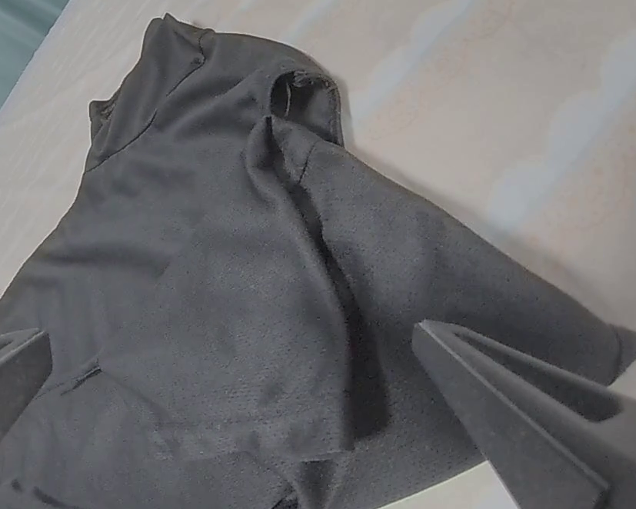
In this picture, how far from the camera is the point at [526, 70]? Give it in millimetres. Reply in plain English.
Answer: Its depth is about 132 millimeters.
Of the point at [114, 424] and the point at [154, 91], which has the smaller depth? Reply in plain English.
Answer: the point at [114, 424]
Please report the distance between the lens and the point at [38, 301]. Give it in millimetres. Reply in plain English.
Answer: About 318 millimeters.
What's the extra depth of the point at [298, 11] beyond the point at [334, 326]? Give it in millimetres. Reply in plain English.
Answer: Looks like 69 millimeters.
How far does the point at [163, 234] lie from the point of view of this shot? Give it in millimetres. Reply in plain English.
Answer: 229 millimeters, roughly.
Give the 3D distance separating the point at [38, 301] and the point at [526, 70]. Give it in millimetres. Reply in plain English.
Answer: Close to 397 millimeters.
